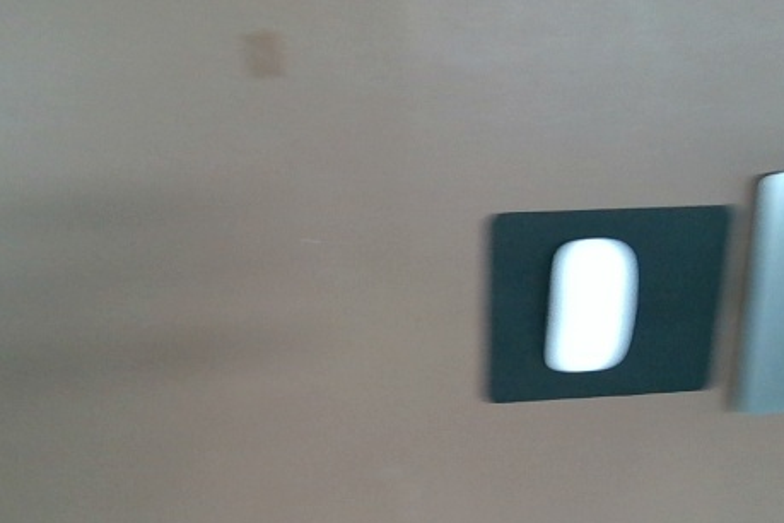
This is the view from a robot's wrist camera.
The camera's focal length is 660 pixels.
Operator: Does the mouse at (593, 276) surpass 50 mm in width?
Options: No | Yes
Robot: Yes
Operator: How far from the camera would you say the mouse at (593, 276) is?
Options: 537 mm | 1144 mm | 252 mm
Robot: 537 mm
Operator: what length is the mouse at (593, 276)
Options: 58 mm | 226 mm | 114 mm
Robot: 114 mm
